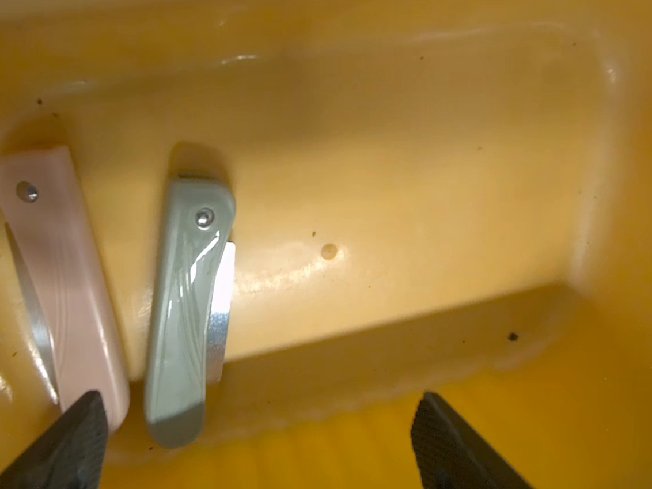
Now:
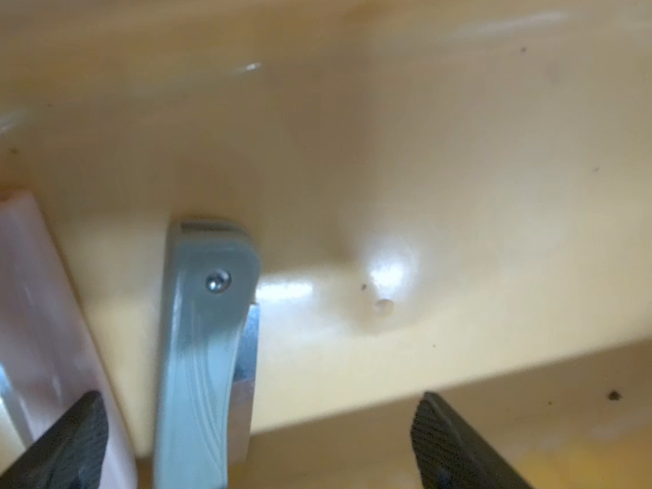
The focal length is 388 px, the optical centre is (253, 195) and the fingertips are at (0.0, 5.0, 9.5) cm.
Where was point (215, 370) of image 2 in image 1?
[199, 292]
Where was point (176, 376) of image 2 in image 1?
[168, 296]
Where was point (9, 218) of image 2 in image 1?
[50, 163]
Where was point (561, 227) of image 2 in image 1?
[458, 192]
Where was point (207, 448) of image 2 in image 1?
[190, 365]
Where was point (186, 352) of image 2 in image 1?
[178, 278]
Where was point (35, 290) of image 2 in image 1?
[64, 221]
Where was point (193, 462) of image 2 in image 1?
[178, 377]
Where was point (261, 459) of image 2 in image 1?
[233, 383]
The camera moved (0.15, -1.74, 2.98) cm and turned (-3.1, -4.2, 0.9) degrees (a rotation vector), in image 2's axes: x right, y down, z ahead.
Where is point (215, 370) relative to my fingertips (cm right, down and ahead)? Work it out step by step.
In image 1: (199, 292)
Lens distortion: small
Without the rotation = (199, 292) rotated by (3.1, 4.2, -0.9) degrees = (230, 270)
Parallax in y = 270 - 370 = -100 px
Pixels from centre = 270 - 195 = 75 px
Depth = (focal length × move down - pixels from centre × move ahead) / parallax = (388 × (-1.74) - 75 × 2.98) / (-100) = (-675.12 - 223.5) / (-100) = -898.62 / (-100) = 9.0 cm
Right of the camera ≈ -0.9 cm
Down from the camera ≈ 3.8 cm
From the fingertips = (right, down, depth) - fingertips = (-0.9, 3.8, 9.0) - (0.0, 5.0, 9.5) = (-0.9, -1.2, -0.5) cm
Between the fingers? maybe
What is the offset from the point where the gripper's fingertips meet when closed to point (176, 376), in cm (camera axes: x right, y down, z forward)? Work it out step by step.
In image 1: (168, 296)
Lens distortion: small
Without the rotation = (168, 296) rotated by (3.1, 4.2, -0.9) degrees = (200, 274)
Parallax in y = 274 - 376 = -102 px
Pixels from centre = 274 - 195 = 79 px
Depth = (focal length × move down - pixels from centre × move ahead) / parallax = (388 × (-1.74) - 79 × 2.98) / (-102) = (-675.12 - 235.42) / (-102) = -910.54 / (-102) = 8.9 cm
Right of the camera ≈ -1.8 cm
Down from the camera ≈ 3.9 cm
From the fingertips = (right, down, depth) - fingertips = (-1.8, 3.9, 8.9) - (0.0, 5.0, 9.5) = (-1.8, -1.1, -0.6) cm
Between the fingers? maybe
